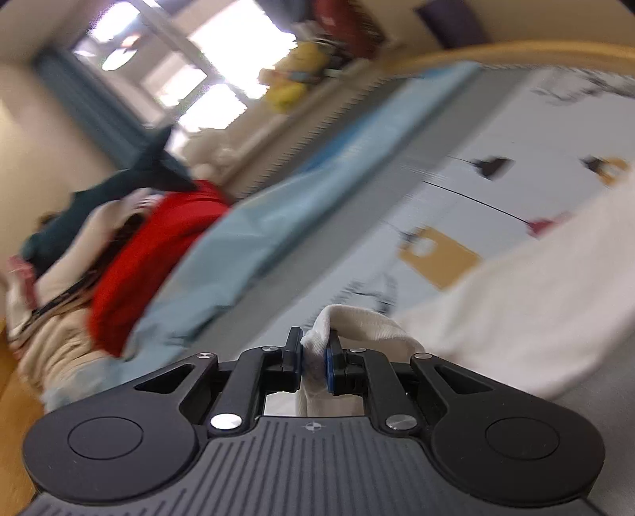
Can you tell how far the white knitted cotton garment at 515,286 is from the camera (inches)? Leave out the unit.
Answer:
9.9
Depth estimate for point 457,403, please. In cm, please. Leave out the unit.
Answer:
6.0
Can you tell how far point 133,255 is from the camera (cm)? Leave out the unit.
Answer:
69.1
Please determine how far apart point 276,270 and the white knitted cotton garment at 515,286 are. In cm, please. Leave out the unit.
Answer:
46.0
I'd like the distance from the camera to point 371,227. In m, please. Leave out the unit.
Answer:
0.490
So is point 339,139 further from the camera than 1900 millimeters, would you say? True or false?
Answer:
false
